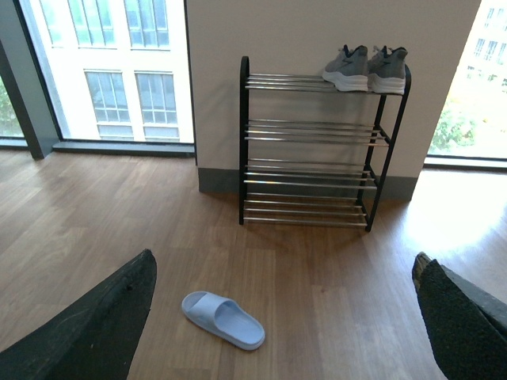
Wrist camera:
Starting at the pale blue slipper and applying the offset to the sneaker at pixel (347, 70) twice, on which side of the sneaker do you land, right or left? right
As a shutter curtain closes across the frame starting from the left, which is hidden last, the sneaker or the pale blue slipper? the sneaker
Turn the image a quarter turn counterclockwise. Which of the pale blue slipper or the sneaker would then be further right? the pale blue slipper
